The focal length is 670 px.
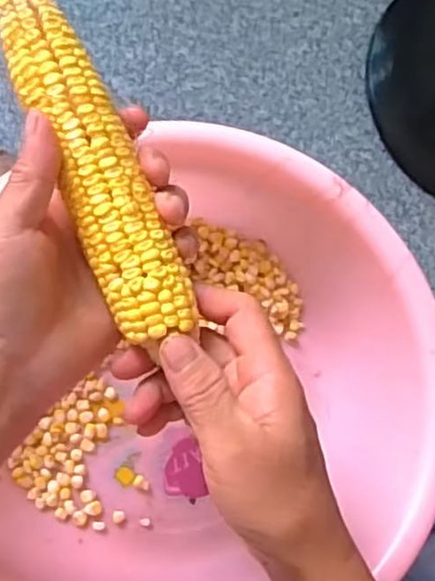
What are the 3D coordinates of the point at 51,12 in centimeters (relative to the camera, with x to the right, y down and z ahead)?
(-7.8, -13.0, 32.1)

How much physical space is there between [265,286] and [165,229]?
175 millimetres

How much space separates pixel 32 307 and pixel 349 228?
8.38 inches

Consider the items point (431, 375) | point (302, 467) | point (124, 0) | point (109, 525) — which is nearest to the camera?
point (302, 467)

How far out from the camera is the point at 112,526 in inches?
17.81

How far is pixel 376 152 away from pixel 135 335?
0.72 m

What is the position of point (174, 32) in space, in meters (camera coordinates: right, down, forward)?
(-0.059, -0.350, 0.942)

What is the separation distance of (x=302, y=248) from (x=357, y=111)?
0.56m

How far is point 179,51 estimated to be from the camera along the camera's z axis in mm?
940

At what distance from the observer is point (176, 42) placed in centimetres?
94.2

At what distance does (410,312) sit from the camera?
0.42m

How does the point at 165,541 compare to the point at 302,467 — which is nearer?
the point at 302,467

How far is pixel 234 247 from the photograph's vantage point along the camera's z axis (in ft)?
1.60

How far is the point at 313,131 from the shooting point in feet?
3.12

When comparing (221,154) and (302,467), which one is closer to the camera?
(302,467)

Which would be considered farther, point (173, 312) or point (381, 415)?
point (381, 415)

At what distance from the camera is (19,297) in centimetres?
30.2

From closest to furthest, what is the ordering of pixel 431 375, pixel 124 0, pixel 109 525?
pixel 431 375, pixel 109 525, pixel 124 0

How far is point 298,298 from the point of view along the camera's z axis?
1.629 ft

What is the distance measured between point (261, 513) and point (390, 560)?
13.4 centimetres

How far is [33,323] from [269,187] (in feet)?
0.66

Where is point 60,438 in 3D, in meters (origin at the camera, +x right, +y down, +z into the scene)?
(-0.110, 0.103, 0.458)

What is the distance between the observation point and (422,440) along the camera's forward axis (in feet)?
1.33
